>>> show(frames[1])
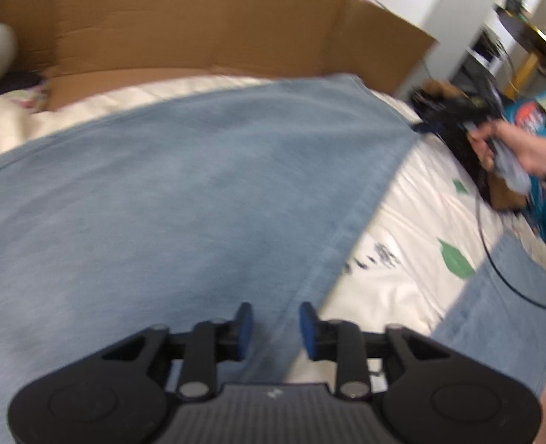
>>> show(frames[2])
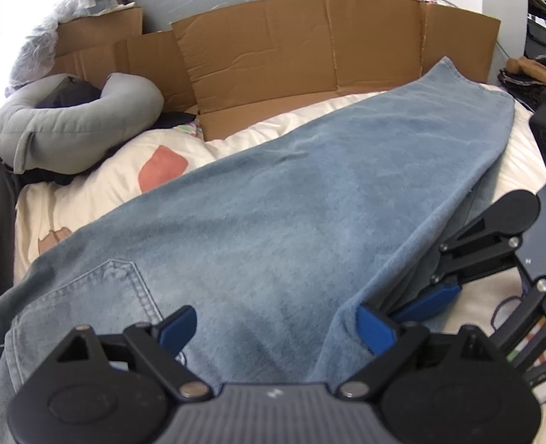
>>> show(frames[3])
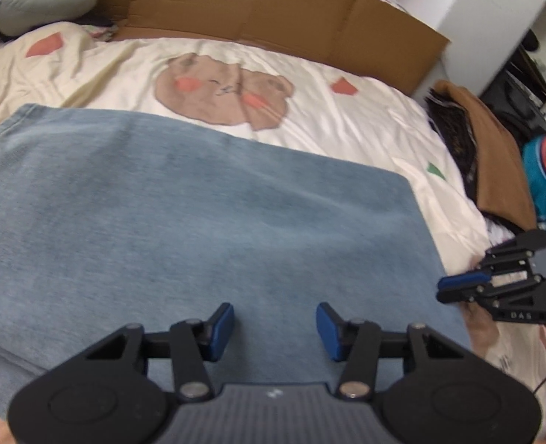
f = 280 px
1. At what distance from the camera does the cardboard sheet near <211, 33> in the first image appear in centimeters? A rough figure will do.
38 cm
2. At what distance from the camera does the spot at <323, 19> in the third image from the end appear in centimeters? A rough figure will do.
40 cm
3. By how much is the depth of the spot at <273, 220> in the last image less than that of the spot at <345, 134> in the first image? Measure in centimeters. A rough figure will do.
12 cm
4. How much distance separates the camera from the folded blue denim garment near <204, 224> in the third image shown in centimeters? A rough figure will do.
19 cm
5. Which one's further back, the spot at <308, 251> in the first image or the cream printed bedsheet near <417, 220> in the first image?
the cream printed bedsheet near <417, 220> in the first image
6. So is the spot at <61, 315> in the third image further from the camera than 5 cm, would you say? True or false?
true
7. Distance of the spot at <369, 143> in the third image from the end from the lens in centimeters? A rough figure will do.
34 cm
